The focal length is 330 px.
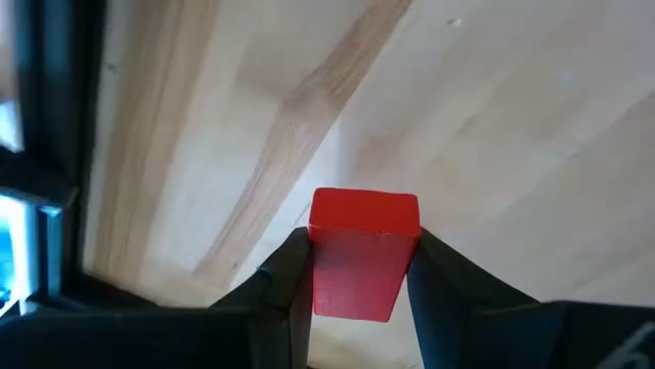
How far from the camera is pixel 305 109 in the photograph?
13.5 centimetres

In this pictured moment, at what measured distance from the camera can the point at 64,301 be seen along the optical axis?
0.712 feet

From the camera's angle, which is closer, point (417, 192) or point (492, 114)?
point (492, 114)

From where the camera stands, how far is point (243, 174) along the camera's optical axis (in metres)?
0.160

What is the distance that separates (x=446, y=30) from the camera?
111 mm

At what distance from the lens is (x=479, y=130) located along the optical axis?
13.0 cm

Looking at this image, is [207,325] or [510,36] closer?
[207,325]

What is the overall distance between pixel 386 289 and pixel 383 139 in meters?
0.061

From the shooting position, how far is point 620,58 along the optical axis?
0.109m

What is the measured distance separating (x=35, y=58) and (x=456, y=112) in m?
0.157

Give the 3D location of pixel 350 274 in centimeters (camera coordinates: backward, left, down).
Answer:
(-10.5, -0.7, 2.7)

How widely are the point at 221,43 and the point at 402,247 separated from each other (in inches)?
3.88

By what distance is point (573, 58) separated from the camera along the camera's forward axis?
111 millimetres

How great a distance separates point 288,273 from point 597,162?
0.435 ft

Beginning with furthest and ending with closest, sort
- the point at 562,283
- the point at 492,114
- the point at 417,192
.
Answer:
1. the point at 562,283
2. the point at 417,192
3. the point at 492,114

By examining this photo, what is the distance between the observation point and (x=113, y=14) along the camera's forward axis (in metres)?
0.123

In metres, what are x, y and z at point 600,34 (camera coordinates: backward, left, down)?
(-0.105, -0.087, -0.049)
